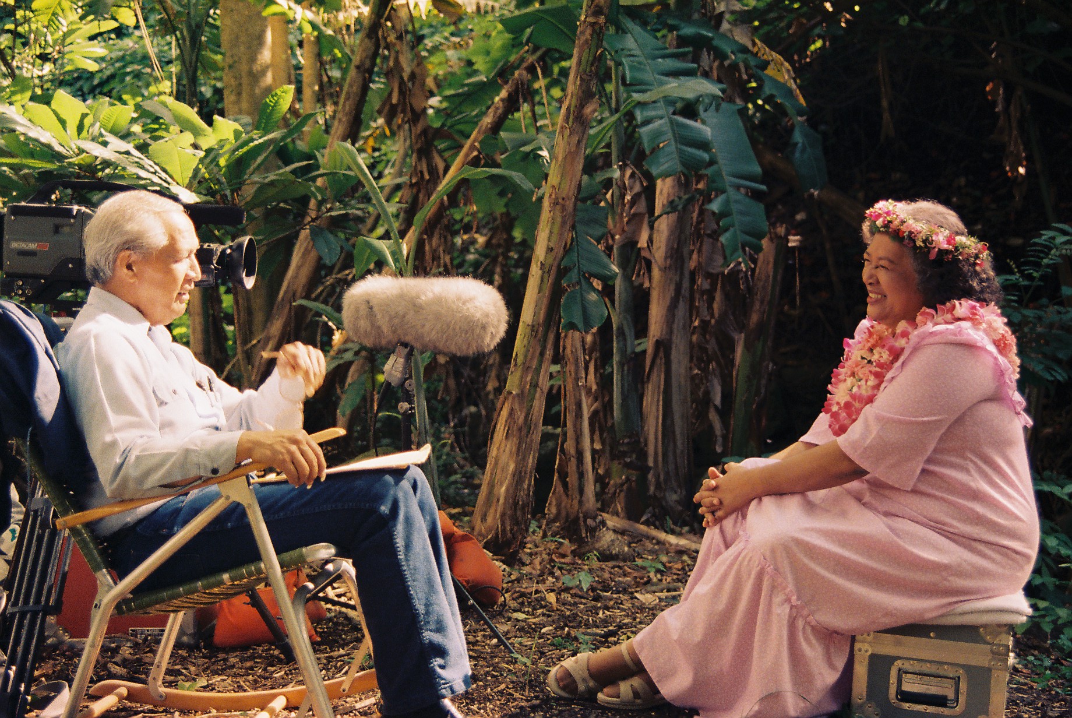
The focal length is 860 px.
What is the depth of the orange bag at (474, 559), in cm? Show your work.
Endpoints: (438, 515), (501, 594)
True span ≈ 33.7 cm
Span in pixels = sqrt((501 - 438)^2 + (594 - 515)^2) = 101 px
Distance from the camera = focal length * true span / span in pixels = 860 * 33.7 / 101 = 287.0 cm
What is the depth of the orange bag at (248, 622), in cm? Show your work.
Endpoints: (215, 617), (325, 608)
True span ≈ 33.2 cm
Span in pixels = sqrt((325 - 215)^2 + (617 - 608)^2) = 110 px
Distance from the camera = focal length * true span / span in pixels = 860 * 33.2 / 110 = 259.6 cm
